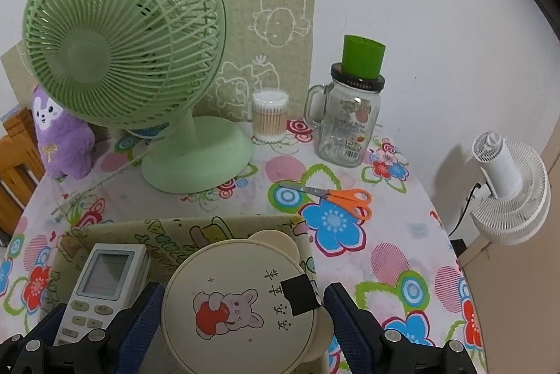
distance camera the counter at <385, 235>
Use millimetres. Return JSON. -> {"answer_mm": 265}
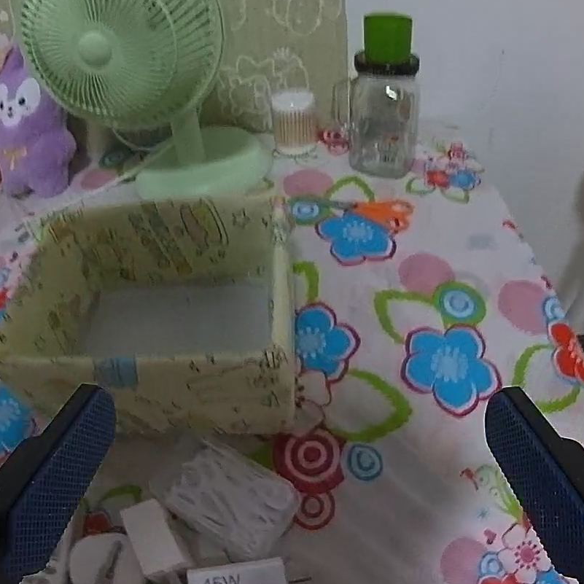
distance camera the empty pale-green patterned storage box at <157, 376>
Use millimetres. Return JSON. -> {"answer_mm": 241}
